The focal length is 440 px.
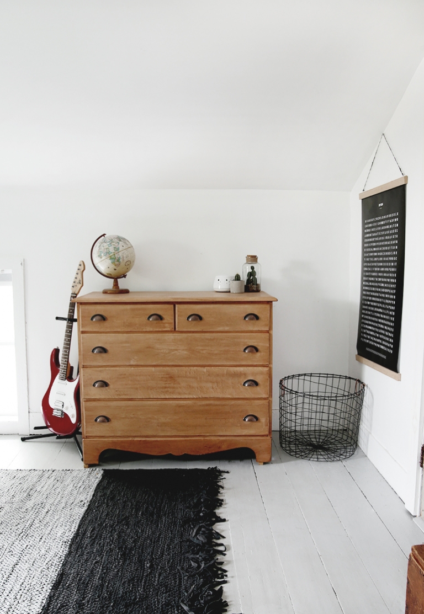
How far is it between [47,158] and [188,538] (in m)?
2.21

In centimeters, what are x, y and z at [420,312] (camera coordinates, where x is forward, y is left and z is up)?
(198, -95, -3)

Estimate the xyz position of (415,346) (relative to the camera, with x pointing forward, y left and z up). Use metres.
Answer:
(2.03, -0.95, -0.18)

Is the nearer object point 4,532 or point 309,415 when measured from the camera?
point 4,532

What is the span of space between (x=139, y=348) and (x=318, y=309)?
1.28m

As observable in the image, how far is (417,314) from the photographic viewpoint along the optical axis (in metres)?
2.01

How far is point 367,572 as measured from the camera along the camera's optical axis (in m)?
1.65

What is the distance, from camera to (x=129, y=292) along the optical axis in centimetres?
283

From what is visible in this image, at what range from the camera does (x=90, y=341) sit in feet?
8.04

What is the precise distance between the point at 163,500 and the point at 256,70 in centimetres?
212

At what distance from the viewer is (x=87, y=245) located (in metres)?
2.89

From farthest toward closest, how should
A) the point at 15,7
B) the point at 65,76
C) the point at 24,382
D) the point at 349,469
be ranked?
the point at 24,382, the point at 349,469, the point at 65,76, the point at 15,7

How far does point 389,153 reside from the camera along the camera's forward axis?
237cm

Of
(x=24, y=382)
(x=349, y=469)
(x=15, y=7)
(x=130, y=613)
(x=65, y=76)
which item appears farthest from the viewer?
(x=24, y=382)

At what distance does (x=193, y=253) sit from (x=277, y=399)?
3.85ft

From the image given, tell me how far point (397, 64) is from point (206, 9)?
3.08 feet

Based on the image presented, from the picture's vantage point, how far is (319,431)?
9.75 ft

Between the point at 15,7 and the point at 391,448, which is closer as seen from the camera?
the point at 15,7

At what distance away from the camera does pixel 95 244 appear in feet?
8.96

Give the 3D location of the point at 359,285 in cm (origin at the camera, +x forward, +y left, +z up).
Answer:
(282, -95, 14)

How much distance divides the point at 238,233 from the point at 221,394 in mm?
1092

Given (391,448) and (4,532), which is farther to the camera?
(391,448)

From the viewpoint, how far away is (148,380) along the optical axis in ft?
8.13
